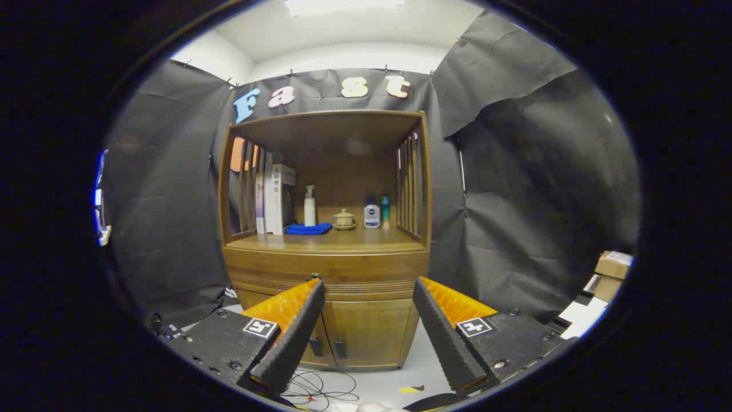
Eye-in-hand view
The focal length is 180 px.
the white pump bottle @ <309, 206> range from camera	69.2 centimeters.
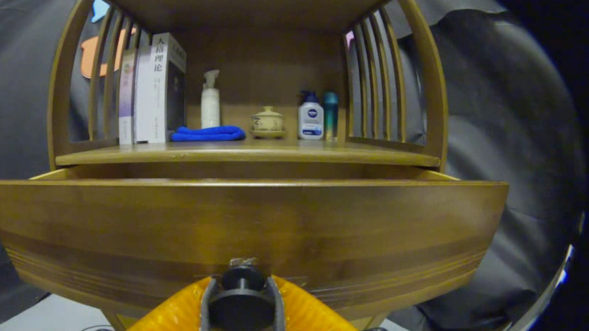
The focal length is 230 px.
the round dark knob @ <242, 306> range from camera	9.0 centimeters.
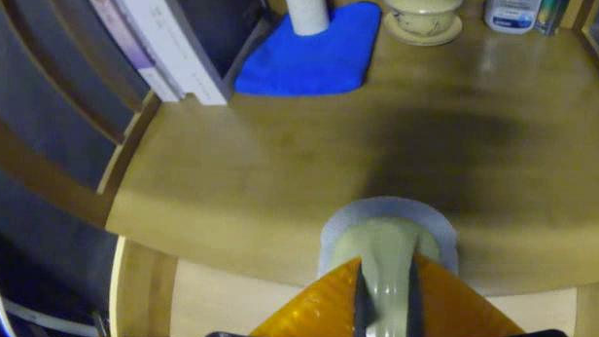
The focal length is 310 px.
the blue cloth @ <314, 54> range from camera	31.3 centimeters.
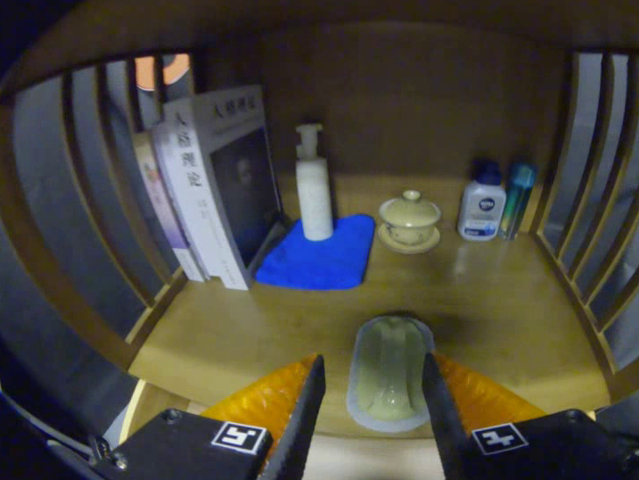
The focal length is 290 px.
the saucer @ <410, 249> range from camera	37.4 centimeters.
